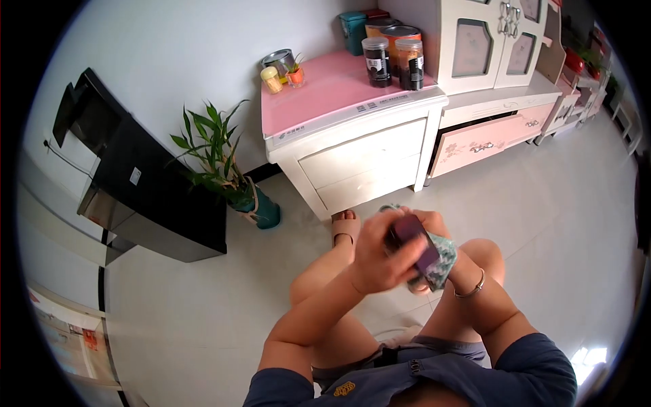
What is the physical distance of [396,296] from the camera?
0.650m

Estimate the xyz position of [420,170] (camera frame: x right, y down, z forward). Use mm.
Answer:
(298, -120, 681)

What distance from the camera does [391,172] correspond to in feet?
2.156

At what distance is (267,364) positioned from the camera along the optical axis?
0.218 meters

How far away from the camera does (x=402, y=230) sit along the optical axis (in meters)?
0.196

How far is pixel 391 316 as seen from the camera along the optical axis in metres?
0.652

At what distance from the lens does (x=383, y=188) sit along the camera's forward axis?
28.90 inches

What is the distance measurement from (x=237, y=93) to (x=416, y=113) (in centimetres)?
61.0

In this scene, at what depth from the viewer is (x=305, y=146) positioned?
44.4cm

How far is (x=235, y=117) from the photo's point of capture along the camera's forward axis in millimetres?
613

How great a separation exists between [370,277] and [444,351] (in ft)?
0.883

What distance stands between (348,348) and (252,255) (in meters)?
0.701

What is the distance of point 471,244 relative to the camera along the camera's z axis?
0.322 m

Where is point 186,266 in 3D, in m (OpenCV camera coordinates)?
(-0.726, 0.307, 0.798)

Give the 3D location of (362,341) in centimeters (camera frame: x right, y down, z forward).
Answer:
(5.9, 29.7, 37.7)

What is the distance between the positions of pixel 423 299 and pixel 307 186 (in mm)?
561
